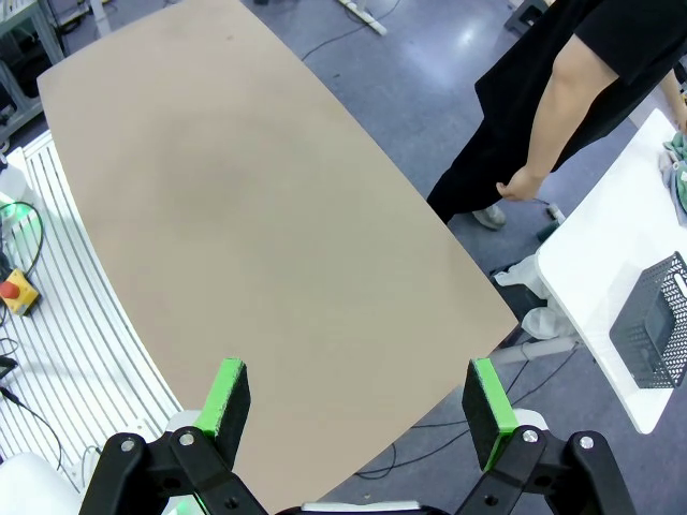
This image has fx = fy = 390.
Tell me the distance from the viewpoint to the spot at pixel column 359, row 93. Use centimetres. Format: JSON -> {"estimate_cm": 196.3}
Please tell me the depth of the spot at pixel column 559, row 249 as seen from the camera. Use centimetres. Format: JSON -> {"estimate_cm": 81.1}
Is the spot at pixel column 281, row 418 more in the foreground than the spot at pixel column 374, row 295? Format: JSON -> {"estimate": true}
